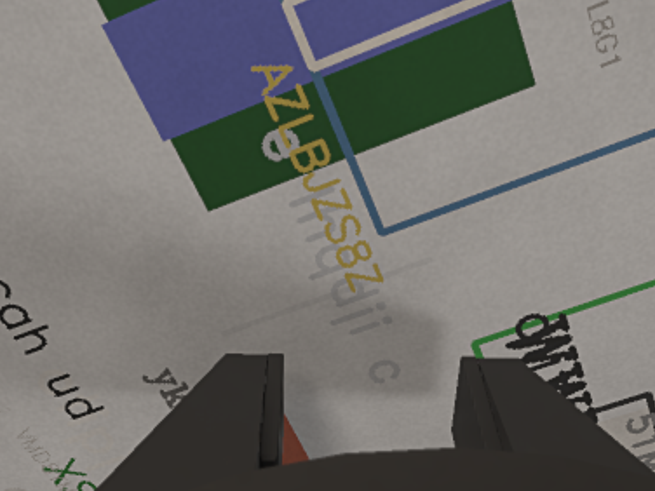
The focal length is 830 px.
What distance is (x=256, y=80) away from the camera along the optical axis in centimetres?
11.2

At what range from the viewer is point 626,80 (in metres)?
0.11

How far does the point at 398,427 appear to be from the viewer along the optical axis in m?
0.14

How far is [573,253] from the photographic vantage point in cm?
12.6

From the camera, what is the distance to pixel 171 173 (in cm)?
11.8

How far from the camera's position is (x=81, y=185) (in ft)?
0.39

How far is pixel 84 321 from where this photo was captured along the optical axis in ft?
0.42

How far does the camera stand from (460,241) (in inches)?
4.90

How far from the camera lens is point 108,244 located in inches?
4.86
